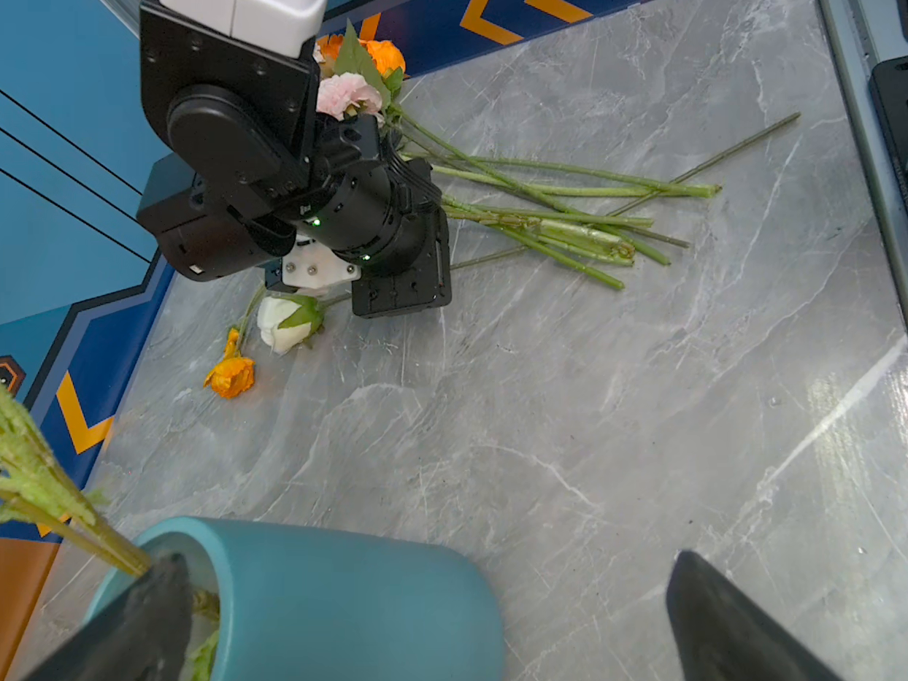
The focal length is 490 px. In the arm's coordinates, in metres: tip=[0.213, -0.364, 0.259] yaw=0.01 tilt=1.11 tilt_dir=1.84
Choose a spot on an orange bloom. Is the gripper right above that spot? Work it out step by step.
Orange bloom: pixel (230, 376)
Going straight down, the gripper lands at: (618, 622)
Gap right in the picture: about -0.316 m
Gap up in the picture: about 0.195 m
Picture right, in the arm's axes = (cos(yaw), sin(yaw)) = (cos(0.01), sin(0.01)) = (1.000, 0.010)
Picture up, in the arm's axes = (-sin(yaw), cos(yaw)) = (-0.010, 1.000)
Move = gap right * picture right + gap up * picture up = -0.316 * (1.000, 0.010) + 0.195 * (-0.010, 1.000) = (-0.318, 0.192) m
Goal = tip + move = (0.213, -0.364) + (-0.318, 0.192) = (-0.105, -0.172) m
Distance to move = sqrt((-0.318)^2 + 0.192^2) = 0.371 m
Lined up (within 0.02 m)? 0.371 >= 0.02, so no
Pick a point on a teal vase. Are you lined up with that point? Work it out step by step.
Teal vase: pixel (339, 622)
Going straight down, the gripper lands at: (618, 622)
Gap right in the picture: about -0.073 m
Gap up in the picture: about -0.002 m
Picture right, in the arm's axes = (cos(yaw), sin(yaw)) = (cos(0.01), sin(0.01)) = (1.000, 0.010)
Picture up, in the arm's axes = (-sin(yaw), cos(yaw)) = (-0.010, 1.000)
Move = gap right * picture right + gap up * picture up = -0.073 * (1.000, 0.010) + (-0.002) * (-0.010, 1.000) = (-0.073, -0.003) m
Goal = tip + move = (0.213, -0.364) + (-0.073, -0.003) = (0.140, -0.367) m
Distance to move = sqrt((-0.073)^2 + (-0.003)^2) = 0.073 m
Lined up (within 0.02 m)? 0.073 >= 0.02, so no
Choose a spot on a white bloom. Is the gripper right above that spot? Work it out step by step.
White bloom: pixel (282, 319)
Going straight down, the gripper lands at: (618, 622)
Gap right in the picture: about -0.243 m
Gap up in the picture: about 0.225 m
Picture right, in the arm's axes = (cos(yaw), sin(yaw)) = (cos(0.01), sin(0.01)) = (1.000, 0.010)
Picture up, in the arm's axes = (-sin(yaw), cos(yaw)) = (-0.010, 1.000)
Move = gap right * picture right + gap up * picture up = -0.243 * (1.000, 0.010) + 0.225 * (-0.010, 1.000) = (-0.245, 0.223) m
Goal = tip + move = (0.213, -0.364) + (-0.245, 0.223) = (-0.032, -0.141) m
Distance to move = sqrt((-0.245)^2 + 0.223^2) = 0.331 m
Lined up (within 0.02 m)? 0.331 >= 0.02, so no
